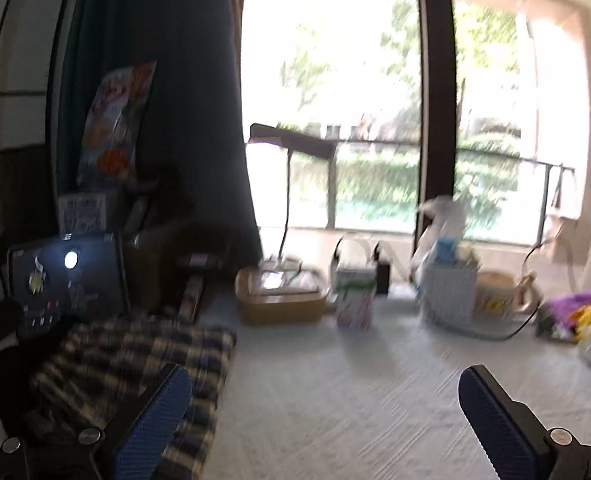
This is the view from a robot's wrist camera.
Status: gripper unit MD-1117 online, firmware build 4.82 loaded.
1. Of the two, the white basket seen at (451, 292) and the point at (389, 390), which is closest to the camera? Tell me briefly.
The point at (389, 390), it seems.
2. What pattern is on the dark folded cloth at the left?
It has a checked plaid pattern of pale lines on a dark background.
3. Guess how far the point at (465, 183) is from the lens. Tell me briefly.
About 1871mm from the camera.
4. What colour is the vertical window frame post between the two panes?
Dark brown
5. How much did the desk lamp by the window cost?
The photo can't tell its price.
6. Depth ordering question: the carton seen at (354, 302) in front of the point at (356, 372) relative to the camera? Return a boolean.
False
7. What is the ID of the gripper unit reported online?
The gripper unit reported online is MD-1117.
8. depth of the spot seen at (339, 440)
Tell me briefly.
That's 298mm.
